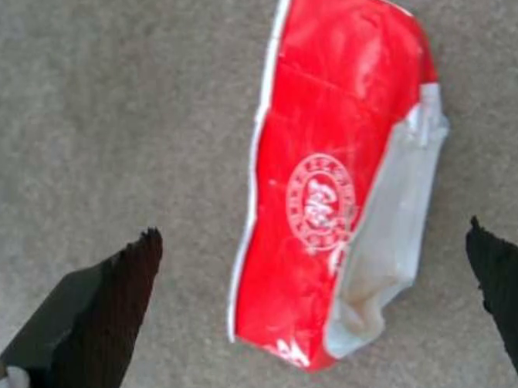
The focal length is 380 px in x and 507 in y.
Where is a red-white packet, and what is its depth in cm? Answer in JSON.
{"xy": [351, 126], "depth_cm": 18.4}
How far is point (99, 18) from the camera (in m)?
0.246
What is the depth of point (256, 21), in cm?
21.5
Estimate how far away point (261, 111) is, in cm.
21.1
